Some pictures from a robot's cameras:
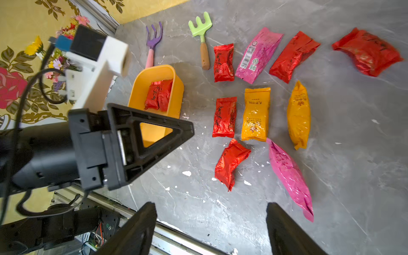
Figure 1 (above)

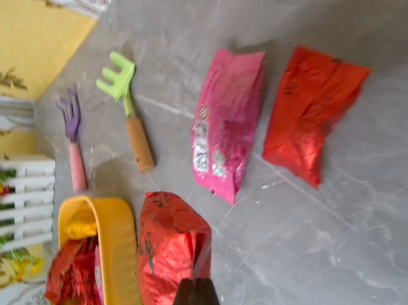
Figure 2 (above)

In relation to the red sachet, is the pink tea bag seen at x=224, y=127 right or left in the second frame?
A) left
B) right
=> A
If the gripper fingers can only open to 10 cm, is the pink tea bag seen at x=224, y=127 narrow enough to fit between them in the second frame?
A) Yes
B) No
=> A
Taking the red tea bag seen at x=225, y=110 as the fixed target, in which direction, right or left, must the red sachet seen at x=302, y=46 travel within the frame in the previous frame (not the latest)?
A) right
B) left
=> B
